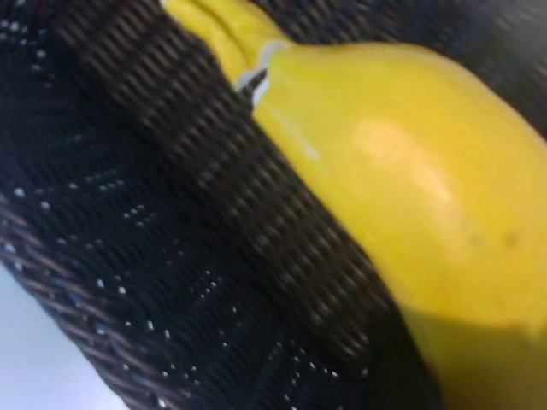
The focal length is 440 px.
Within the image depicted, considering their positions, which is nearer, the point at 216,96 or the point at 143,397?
the point at 143,397

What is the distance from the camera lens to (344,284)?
227 mm

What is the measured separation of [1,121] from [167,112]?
78 mm

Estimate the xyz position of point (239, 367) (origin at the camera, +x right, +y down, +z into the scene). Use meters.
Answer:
(-0.016, 0.074, 0.189)

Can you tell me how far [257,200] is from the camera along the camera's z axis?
230mm

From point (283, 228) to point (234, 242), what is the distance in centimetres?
2.6

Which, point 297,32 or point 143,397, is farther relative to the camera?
point 297,32

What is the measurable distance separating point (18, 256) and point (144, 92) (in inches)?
4.52

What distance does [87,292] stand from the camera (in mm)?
155

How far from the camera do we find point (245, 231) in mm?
230

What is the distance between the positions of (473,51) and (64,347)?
26.2 centimetres

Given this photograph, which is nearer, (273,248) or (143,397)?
(143,397)

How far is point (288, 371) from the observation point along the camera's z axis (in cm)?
21.3

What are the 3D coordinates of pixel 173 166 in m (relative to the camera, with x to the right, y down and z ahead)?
(-0.054, -0.015, 0.232)

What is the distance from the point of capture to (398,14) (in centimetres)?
23.0

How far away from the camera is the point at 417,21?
231 mm

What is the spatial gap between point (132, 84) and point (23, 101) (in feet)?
0.179

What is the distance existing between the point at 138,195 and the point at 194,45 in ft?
0.282

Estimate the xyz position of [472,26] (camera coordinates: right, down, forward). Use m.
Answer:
(0.104, -0.090, 0.234)

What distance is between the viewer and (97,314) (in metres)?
0.153

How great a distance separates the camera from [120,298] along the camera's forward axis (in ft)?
0.534
